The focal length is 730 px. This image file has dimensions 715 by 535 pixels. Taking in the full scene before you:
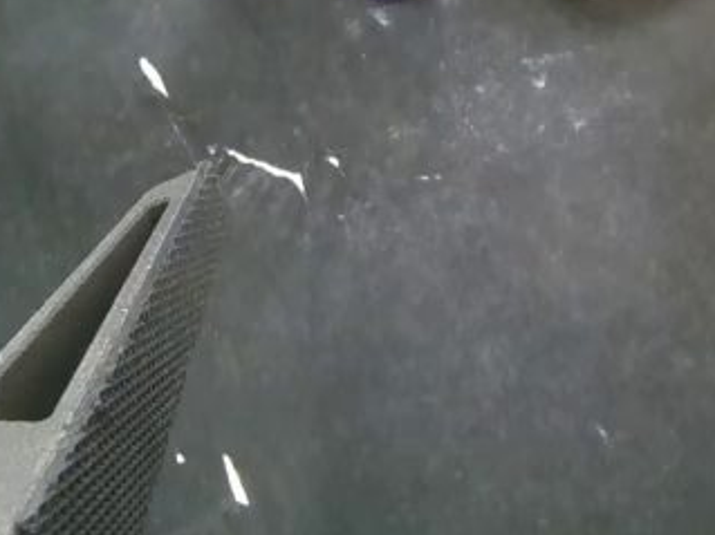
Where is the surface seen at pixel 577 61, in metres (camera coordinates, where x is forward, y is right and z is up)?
(0.343, 0.108, 0.101)

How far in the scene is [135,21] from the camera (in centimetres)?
39.9

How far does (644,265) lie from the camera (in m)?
0.289

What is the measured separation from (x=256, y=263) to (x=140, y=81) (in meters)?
0.129

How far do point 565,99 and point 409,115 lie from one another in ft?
0.245

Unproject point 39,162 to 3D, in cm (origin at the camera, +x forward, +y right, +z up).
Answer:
(36.3, -15.1, 5.1)

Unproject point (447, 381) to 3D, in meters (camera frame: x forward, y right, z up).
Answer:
(0.281, 0.035, -0.044)

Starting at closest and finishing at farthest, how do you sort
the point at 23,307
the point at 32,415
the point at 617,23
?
1. the point at 32,415
2. the point at 23,307
3. the point at 617,23

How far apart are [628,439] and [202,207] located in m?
0.201

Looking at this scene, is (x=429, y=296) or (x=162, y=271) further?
(x=429, y=296)

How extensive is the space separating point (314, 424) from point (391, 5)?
222 millimetres

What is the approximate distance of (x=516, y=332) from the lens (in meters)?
0.285

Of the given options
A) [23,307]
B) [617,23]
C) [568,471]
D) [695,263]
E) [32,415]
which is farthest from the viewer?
[617,23]

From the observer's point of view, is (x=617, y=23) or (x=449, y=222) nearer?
(x=449, y=222)

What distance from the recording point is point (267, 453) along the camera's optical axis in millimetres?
280

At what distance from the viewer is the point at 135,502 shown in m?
0.095

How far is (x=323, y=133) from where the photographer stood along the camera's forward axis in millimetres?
345

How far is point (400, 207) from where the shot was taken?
320mm

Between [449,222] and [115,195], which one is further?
[115,195]

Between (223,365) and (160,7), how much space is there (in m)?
0.214

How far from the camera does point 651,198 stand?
302mm

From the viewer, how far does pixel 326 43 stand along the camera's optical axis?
0.372m

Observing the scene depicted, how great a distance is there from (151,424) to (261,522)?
184mm
